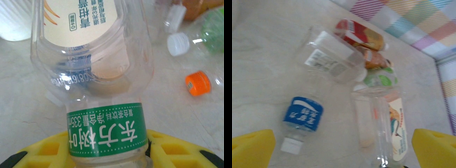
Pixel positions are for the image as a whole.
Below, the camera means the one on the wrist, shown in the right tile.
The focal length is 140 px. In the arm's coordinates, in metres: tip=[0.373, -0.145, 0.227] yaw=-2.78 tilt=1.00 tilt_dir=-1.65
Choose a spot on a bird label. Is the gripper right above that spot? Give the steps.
Bird label: pixel (392, 129)
Where the gripper would land: (286, 141)
Offset right in the picture ≈ 0.094 m
Offset up in the picture ≈ 0.011 m
Picture right, in the arm's axes = (cos(yaw), sin(yaw)) = (cos(-2.78), sin(-2.78)) = (-0.935, -0.354)
Picture up, in the arm's axes = (-sin(yaw), cos(yaw)) = (0.354, -0.935)
Move = offset right * picture right + offset up * picture up = 0.094 * (-0.935, -0.354) + 0.011 * (0.354, -0.935) = (-0.084, -0.044) m
Target = tip + move = (0.373, -0.145) + (-0.084, -0.044) = (0.289, -0.189) m
Length of the move = sqrt((-0.084)^2 + (-0.044)^2) = 0.095 m
Lined up (within 0.02 m)? 0.095 >= 0.02, so no
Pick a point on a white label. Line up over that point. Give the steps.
White label: pixel (316, 59)
Where the gripper would land: (286, 141)
Offset right in the picture ≈ 0.034 m
Offset up in the picture ≈ 0.158 m
Picture right, in the arm's axes = (cos(yaw), sin(yaw)) = (cos(-2.78), sin(-2.78)) = (-0.935, -0.354)
Picture up, in the arm's axes = (-sin(yaw), cos(yaw)) = (0.354, -0.935)
Move = offset right * picture right + offset up * picture up = 0.034 * (-0.935, -0.354) + 0.158 * (0.354, -0.935) = (0.024, -0.160) m
Target = tip + move = (0.373, -0.145) + (0.024, -0.160) = (0.397, -0.305) m
Length of the move = sqrt(0.024^2 + (-0.160)^2) = 0.162 m
Lined up to begin with (within 0.02 m)? 0.162 >= 0.02, so no
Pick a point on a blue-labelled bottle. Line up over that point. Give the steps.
Blue-labelled bottle: pixel (302, 117)
Where the gripper would land: (286, 141)
Offset right in the picture ≈ 0.014 m
Offset up in the picture ≈ 0.035 m
Picture right, in the arm's axes = (cos(yaw), sin(yaw)) = (cos(-2.78), sin(-2.78)) = (-0.935, -0.354)
Picture up, in the arm's axes = (-sin(yaw), cos(yaw)) = (0.354, -0.935)
Move = offset right * picture right + offset up * picture up = 0.014 * (-0.935, -0.354) + 0.035 * (0.354, -0.935) = (-0.001, -0.038) m
Target = tip + move = (0.373, -0.145) + (-0.001, -0.038) = (0.372, -0.183) m
Length of the move = sqrt((-0.001)^2 + (-0.038)^2) = 0.038 m
Lined up to begin with (within 0.02 m)? 0.038 >= 0.02, so no
